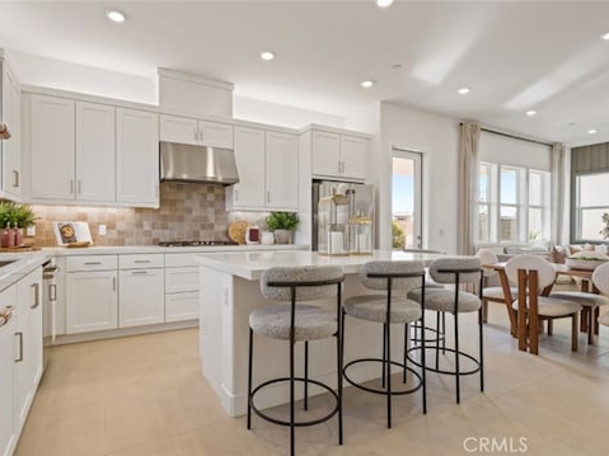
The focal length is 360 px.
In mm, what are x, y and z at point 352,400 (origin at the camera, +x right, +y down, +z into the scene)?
(305, 1114, 2348)

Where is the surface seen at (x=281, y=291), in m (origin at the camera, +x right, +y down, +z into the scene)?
(-0.11, 0.31, 1.73)

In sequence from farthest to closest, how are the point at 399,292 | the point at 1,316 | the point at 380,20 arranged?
the point at 380,20 → the point at 399,292 → the point at 1,316

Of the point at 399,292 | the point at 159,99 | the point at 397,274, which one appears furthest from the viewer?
the point at 159,99

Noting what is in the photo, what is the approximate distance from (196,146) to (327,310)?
9.27 ft

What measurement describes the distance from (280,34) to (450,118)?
3802mm

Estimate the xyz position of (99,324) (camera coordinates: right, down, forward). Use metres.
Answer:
(-2.05, 0.97, 3.52)

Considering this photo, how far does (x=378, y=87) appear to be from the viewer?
4827 millimetres

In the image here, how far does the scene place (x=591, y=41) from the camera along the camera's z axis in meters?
3.71

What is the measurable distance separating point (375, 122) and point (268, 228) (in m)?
2.26

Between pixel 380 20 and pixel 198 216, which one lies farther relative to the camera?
pixel 198 216

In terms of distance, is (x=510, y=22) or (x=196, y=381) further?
(x=510, y=22)

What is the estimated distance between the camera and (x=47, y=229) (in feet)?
12.3

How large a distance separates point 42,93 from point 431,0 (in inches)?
144

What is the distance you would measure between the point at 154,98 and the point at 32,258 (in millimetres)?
2888

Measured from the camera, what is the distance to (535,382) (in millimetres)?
2696

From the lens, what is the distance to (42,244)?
371 cm

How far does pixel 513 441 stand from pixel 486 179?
5.80 meters

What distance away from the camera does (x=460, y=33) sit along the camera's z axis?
3.54m

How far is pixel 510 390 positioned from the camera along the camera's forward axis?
100 inches

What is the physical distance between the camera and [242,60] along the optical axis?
3.98 m

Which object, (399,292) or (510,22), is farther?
(510,22)

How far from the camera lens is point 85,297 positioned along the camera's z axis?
3453 mm
